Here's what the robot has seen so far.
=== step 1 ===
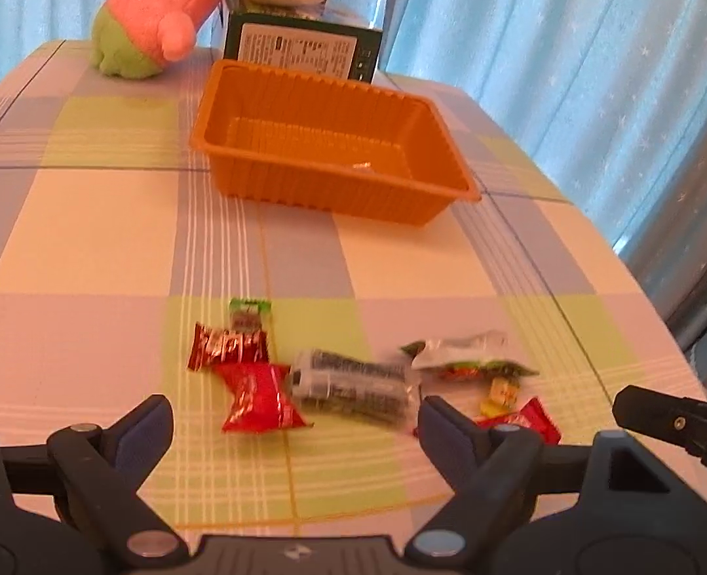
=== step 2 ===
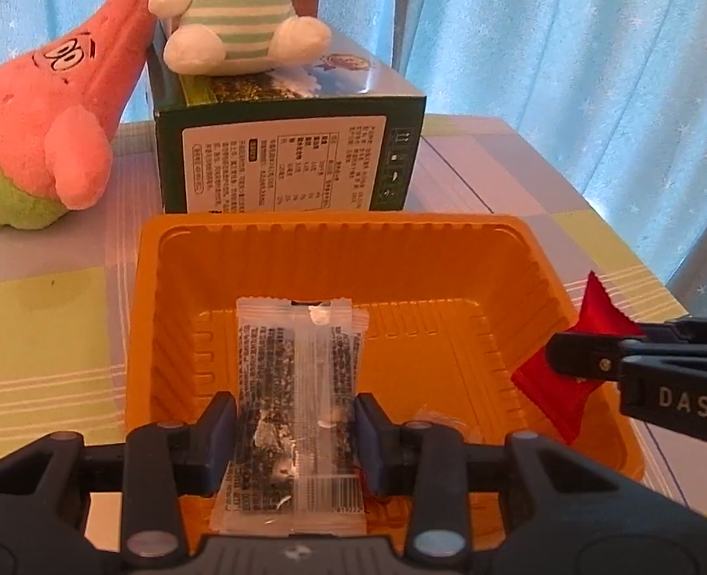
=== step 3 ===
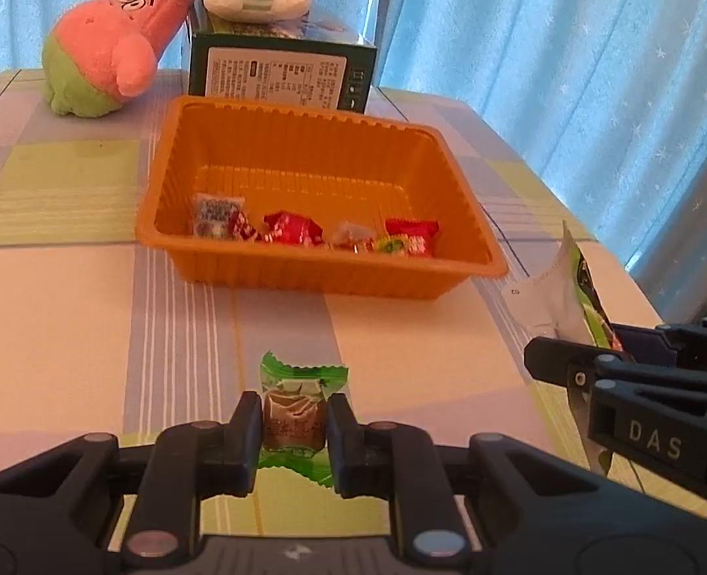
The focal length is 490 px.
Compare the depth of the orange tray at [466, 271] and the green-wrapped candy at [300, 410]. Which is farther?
The orange tray.
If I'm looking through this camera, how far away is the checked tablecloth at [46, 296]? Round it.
32 cm.
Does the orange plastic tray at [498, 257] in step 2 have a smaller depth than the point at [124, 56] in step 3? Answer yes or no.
Yes.
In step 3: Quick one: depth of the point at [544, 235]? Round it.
55 cm.
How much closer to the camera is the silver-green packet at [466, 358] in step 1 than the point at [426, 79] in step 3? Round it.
52 cm.
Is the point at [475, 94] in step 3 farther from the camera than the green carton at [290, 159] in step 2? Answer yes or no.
Yes.
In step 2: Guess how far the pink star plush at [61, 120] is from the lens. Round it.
32 cm.
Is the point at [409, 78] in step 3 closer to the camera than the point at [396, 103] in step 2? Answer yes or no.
No.
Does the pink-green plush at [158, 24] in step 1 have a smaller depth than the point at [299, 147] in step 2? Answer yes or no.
No.
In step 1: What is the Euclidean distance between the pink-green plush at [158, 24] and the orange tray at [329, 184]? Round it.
36 cm.
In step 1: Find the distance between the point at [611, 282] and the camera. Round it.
54 cm.
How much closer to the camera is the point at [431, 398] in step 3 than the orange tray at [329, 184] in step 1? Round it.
10 cm.
